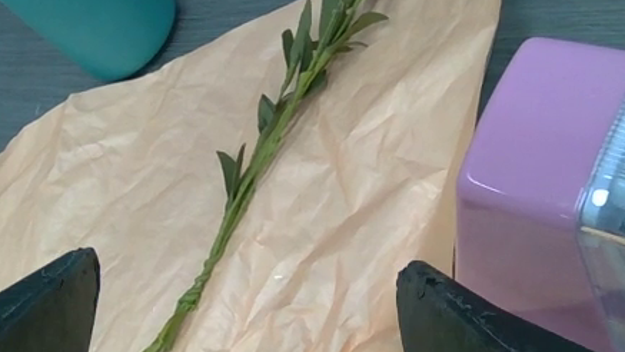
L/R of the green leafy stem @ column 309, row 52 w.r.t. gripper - Right.
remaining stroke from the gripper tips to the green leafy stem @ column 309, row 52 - 24.0 cm.
